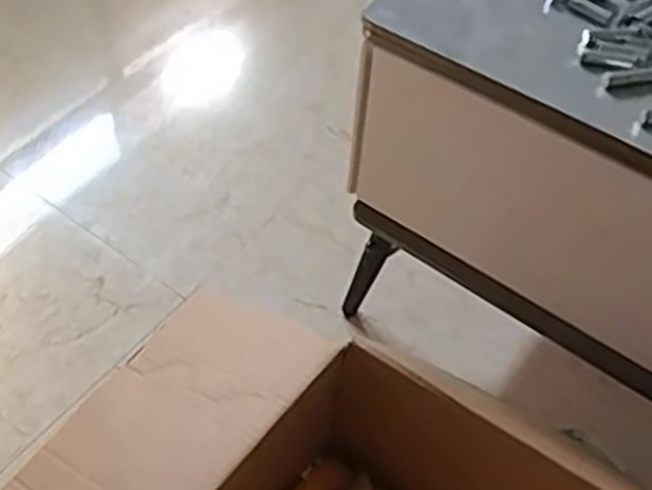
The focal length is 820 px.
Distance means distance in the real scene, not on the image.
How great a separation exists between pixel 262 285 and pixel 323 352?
40.4cm

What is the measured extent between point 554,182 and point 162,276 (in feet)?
2.047

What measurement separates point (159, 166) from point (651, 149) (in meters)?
0.823

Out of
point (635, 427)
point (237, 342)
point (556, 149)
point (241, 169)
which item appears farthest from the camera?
point (241, 169)

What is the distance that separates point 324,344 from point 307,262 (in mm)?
417

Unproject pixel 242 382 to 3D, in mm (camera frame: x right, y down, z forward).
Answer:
(-77, 128, 754)

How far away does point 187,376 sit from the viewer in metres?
0.790

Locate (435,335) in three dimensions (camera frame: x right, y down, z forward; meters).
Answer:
(0.144, 0.122, 1.115)

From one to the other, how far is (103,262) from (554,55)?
690 mm

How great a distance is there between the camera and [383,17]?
30.54 inches

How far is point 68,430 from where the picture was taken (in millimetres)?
776

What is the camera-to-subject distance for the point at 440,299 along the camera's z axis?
1128mm

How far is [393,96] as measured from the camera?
83.3cm

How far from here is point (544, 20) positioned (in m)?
0.775

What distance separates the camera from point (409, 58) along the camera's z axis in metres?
0.786

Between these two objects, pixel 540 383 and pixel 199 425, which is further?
pixel 540 383

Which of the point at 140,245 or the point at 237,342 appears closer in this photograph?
the point at 237,342

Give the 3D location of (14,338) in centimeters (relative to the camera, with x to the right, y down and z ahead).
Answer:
(-42.9, 12.9, 108.6)

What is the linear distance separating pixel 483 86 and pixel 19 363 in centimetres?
70.2

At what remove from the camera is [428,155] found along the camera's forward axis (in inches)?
32.79

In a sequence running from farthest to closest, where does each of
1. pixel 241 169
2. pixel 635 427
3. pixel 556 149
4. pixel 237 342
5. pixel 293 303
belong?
pixel 241 169 > pixel 293 303 > pixel 635 427 > pixel 237 342 > pixel 556 149

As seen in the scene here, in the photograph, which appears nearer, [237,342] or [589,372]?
[237,342]

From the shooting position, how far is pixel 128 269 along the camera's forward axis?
1.163 meters
